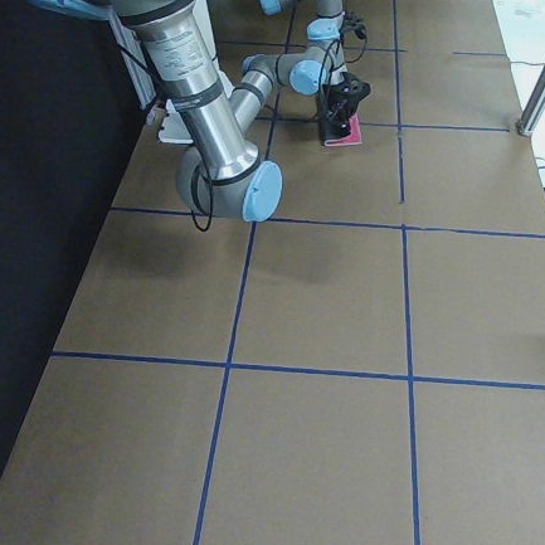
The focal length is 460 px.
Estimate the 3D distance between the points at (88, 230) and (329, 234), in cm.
69.7
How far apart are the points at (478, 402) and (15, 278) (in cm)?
104.2
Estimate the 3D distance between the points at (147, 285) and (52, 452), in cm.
39.3
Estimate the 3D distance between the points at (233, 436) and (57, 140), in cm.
81.3
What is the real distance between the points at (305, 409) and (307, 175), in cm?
65.5
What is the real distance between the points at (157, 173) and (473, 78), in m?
1.09
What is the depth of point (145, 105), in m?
1.43
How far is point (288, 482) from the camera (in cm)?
89.2
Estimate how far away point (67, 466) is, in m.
0.91
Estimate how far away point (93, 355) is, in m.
1.03
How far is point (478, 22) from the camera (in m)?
1.80
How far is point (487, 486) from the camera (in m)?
0.89
